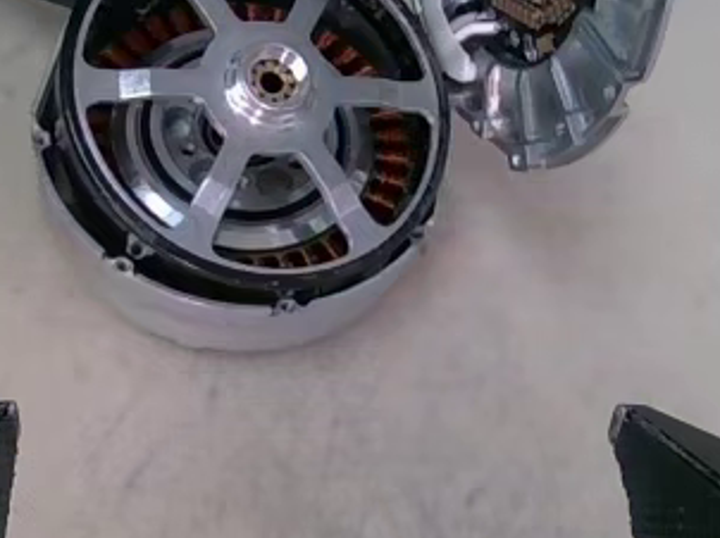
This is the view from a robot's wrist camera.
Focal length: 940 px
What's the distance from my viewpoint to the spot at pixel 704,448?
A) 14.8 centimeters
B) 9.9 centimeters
B

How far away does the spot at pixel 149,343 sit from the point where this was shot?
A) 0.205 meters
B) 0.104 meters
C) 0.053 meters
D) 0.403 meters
A

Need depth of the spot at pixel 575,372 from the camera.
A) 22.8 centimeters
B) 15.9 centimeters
A

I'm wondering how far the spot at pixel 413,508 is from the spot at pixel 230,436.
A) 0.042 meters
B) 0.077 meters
A

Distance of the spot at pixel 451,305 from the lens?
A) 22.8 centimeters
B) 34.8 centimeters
A

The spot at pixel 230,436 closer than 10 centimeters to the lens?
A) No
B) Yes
A

